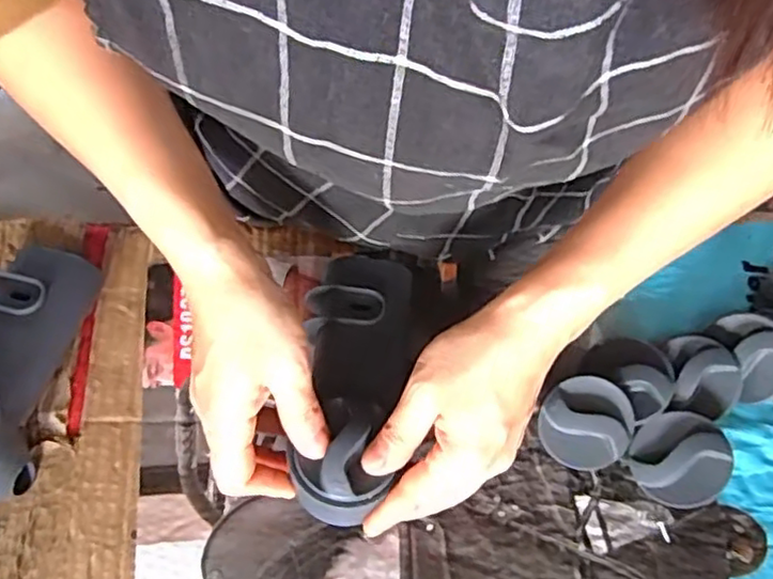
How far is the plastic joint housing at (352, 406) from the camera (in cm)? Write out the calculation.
Opposite edges: (371, 256), (335, 528)
Actual size ~ 16.5 cm
Apparent size = sqrt((371 - 335)**2 + (528 - 256)**2) = 274 px
Focal length ~ 690 px
Distance from the camera = focal length * actual size / apparent size = 690 * 16.5 / 274 = 41.6 cm
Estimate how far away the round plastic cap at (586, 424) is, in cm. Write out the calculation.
Opposite edges: (536, 424), (635, 424)
Actual size ~ 6.2 cm
Apparent size = 635 - 536 = 99 px
Distance from the camera = focal length * actual size / apparent size = 690 * 6.2 / 99 = 43.2 cm
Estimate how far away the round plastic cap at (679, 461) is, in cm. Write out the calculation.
Opposite edges: (625, 461), (733, 461)
Actual size ~ 6.5 cm
Apparent size = 733 - 625 = 108 px
Distance from the camera = focal length * actual size / apparent size = 690 * 6.5 / 108 = 41.5 cm
